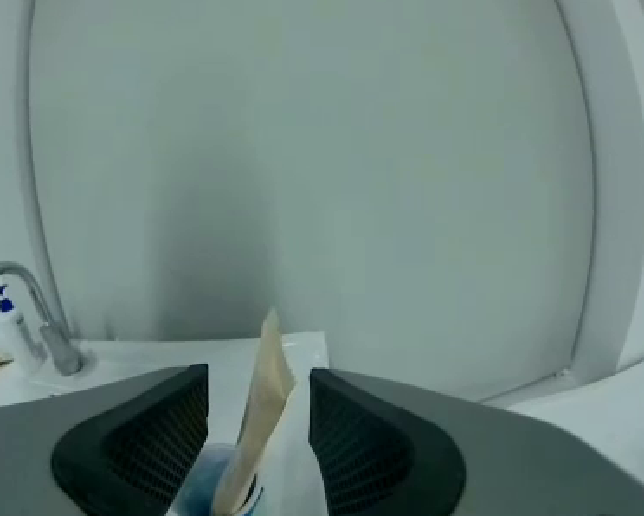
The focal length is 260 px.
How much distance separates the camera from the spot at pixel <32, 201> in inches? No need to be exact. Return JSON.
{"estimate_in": 17}

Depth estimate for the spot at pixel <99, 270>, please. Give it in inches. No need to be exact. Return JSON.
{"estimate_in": 20}

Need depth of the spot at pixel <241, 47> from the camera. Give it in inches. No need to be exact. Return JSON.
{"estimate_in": 16}

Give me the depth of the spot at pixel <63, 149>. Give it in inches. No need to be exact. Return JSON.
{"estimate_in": 16}

